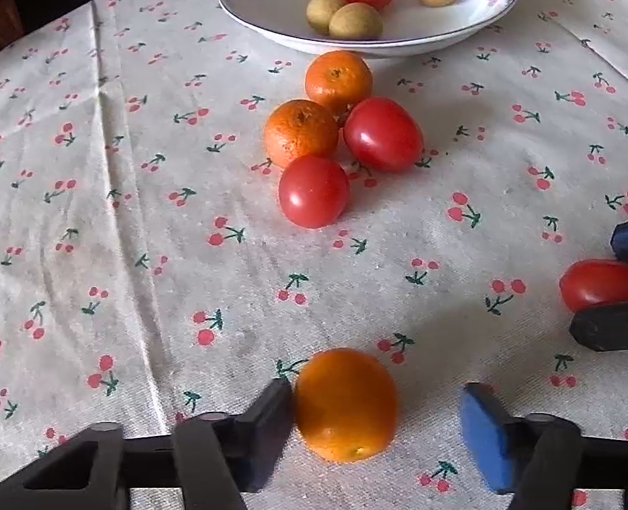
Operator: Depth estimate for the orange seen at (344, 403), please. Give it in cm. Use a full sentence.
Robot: Measured from the camera, the orange seen at (344, 403) is 13.4 cm away.
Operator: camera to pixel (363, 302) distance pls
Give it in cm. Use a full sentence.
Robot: The distance between the camera and pixel (363, 302) comes out to 18.5 cm.
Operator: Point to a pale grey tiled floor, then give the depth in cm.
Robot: I don't see any pale grey tiled floor in this image.
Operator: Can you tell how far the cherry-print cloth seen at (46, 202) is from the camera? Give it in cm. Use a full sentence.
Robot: In this image, the depth of the cherry-print cloth seen at (46, 202) is roughly 23.1 cm.
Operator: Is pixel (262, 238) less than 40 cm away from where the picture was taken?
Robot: yep
